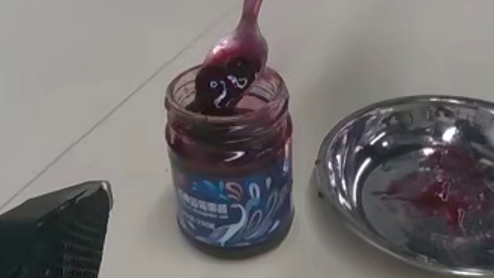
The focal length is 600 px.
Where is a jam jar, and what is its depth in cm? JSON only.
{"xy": [228, 158], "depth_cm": 24.3}
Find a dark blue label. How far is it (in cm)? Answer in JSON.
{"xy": [239, 211], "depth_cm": 25.9}
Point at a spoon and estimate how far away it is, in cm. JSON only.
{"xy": [228, 72], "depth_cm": 25.2}
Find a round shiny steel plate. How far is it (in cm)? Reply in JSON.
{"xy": [422, 175], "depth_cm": 32.3}
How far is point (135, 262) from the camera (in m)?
0.282
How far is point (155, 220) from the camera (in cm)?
30.5
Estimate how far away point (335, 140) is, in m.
0.319
